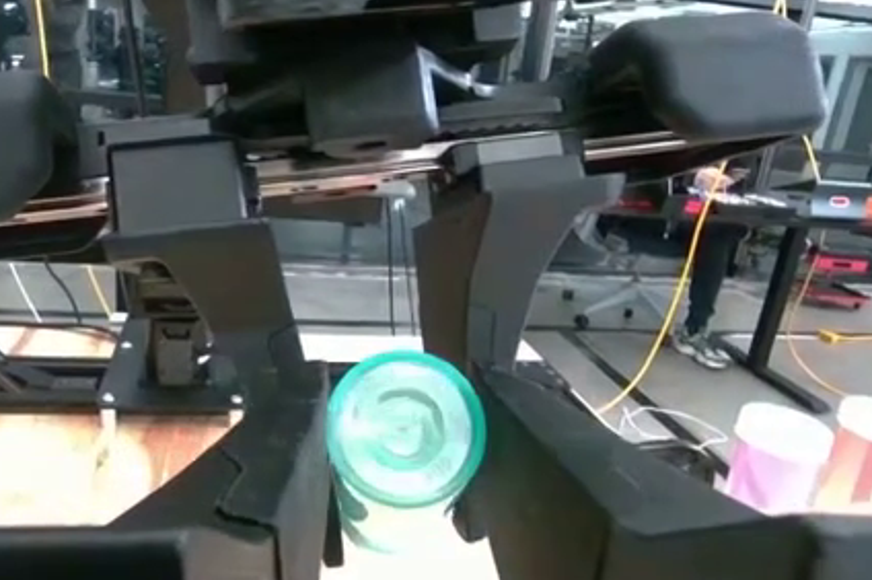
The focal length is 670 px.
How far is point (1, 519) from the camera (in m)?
0.434
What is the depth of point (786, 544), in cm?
3.9
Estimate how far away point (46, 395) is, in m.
0.558
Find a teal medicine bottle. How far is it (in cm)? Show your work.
Pixel: (406, 424)
Edges: (389, 352), (427, 540)
Size in the image = √((427 − 389)² + (540 − 352)²) = 192 px
Real size ≈ 2.9 cm
Depth = focal length × real size ÷ size in the image = 670 × 2.9 ÷ 192 = 10.1 cm
